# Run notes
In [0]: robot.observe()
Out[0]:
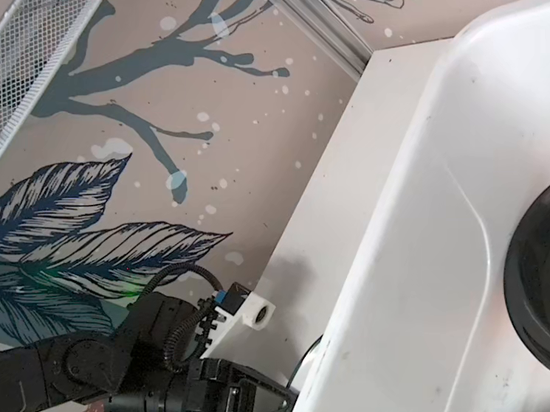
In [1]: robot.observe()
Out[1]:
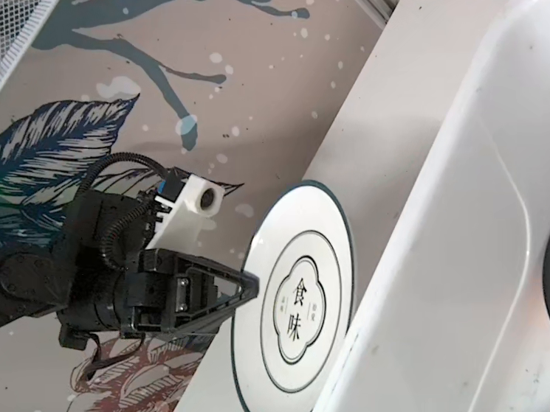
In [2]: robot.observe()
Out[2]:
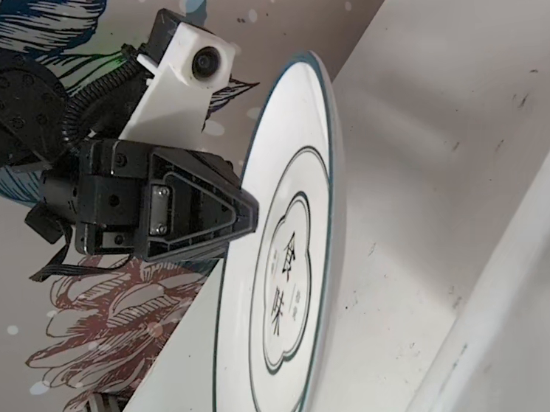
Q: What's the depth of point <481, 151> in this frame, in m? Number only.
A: 0.36
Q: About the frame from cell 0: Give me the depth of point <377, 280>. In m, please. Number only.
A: 0.30
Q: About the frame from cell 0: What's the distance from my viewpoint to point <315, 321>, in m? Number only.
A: 0.56
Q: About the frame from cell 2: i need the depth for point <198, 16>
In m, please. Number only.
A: 0.55
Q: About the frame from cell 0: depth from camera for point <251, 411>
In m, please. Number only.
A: 0.52
